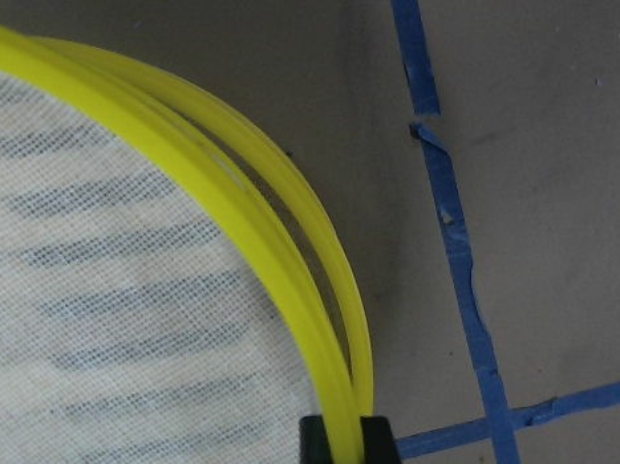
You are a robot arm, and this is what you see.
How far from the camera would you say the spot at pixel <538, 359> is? 10.2 inches
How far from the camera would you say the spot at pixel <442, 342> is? 10.1 inches
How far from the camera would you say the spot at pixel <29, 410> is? 6.2 inches
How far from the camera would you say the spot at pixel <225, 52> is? 9.2 inches
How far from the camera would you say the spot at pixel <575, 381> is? 10.3 inches
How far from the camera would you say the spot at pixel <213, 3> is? 9.1 inches
